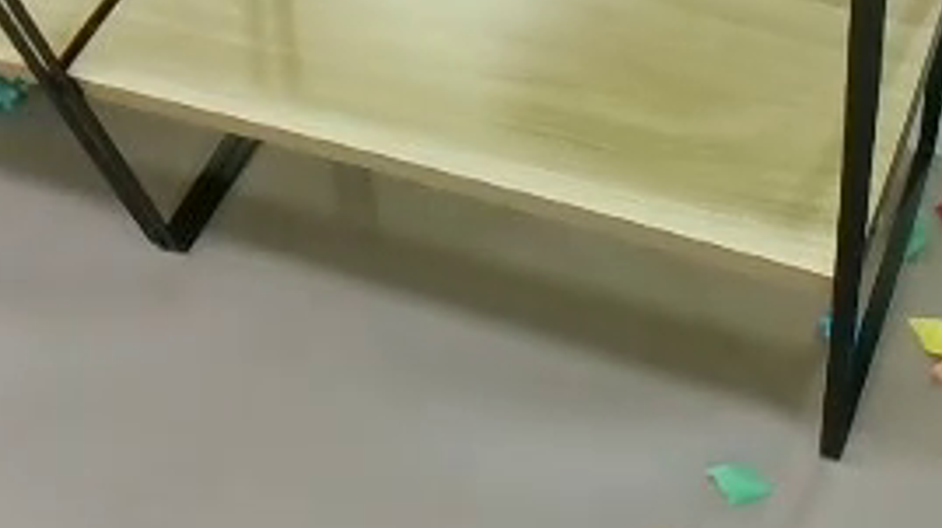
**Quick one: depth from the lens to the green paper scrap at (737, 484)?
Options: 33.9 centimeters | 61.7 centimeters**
61.7 centimeters

